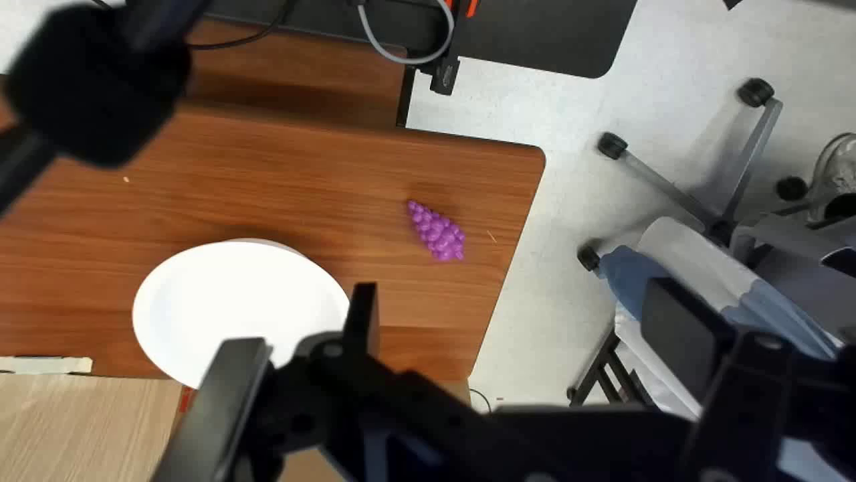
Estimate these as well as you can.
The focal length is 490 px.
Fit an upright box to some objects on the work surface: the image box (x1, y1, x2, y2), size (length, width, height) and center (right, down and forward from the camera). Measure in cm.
1. purple grape bunch: [407, 200, 465, 261], [7.4, 3.7, 3.9], [0.7, -1.2, 51.5] cm

